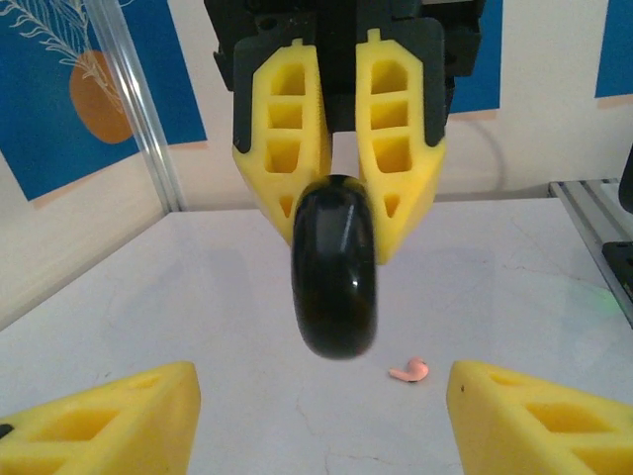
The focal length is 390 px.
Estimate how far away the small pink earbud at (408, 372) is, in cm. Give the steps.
True span ≈ 2.6 cm
Opposite edges: (397, 378), (426, 364)
Span in pixels = √((426 − 397)² + (378 − 364)²) = 32 px
Distance = focal length × true span ÷ span in pixels = 390 × 2.6 ÷ 32 = 31.7 cm
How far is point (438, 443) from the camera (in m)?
0.268
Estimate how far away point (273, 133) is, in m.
0.116
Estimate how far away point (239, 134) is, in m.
0.118
